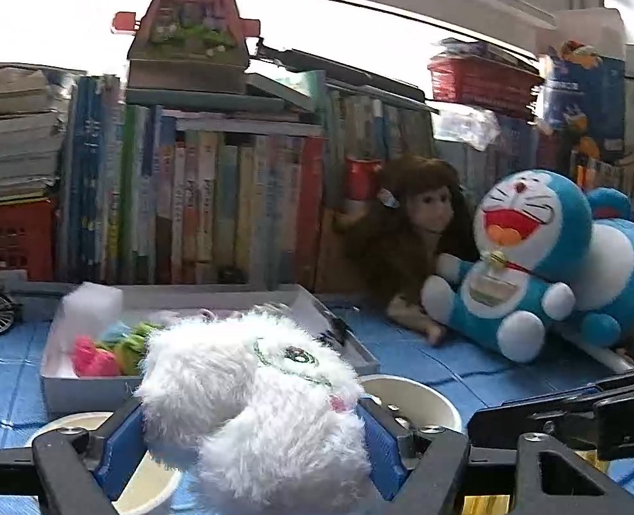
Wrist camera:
<question>What's the depth of the white fluffy plush toy located at (258, 401) in this frame? Answer in a sentence. If it isn't there, say "not visible".</question>
<answer>I'd say 13.7 centimeters.</answer>
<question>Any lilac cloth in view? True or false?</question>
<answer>False</answer>
<question>Camera-to-point (493, 126) range? Tell me briefly.</question>
<answer>70.2 centimeters, roughly.</answer>
